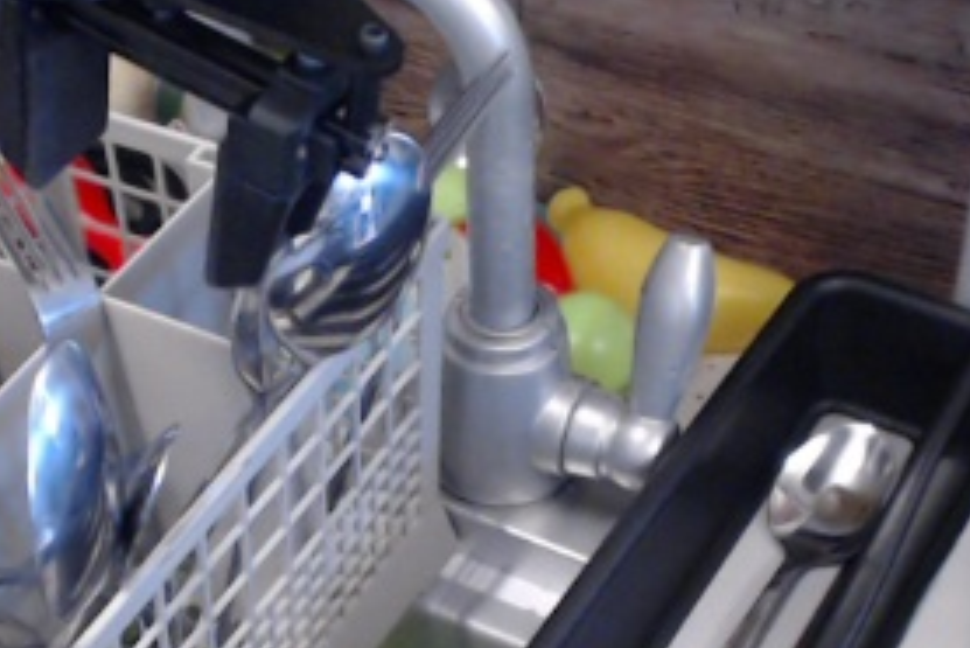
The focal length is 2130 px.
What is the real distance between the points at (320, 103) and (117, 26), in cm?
4.7
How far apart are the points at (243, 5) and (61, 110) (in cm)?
7.4
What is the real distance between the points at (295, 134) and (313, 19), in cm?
2.2
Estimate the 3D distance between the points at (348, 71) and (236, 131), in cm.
2.5
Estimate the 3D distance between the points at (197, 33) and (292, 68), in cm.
2.5
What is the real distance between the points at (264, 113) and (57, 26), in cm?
6.2
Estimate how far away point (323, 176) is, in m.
0.438
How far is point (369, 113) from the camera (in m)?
0.407
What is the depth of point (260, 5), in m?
0.398
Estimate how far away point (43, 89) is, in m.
0.443
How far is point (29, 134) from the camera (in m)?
0.448
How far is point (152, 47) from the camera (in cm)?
41.8
